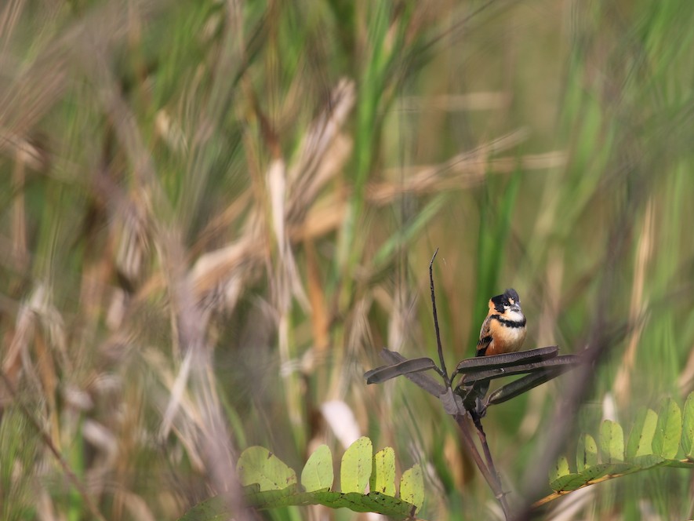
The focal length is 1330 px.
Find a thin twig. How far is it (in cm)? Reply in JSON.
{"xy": [436, 320], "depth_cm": 84.2}
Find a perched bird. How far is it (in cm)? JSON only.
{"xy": [497, 341], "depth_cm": 108.2}
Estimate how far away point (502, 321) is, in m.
1.078
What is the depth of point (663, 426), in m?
1.032
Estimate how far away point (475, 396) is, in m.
0.947
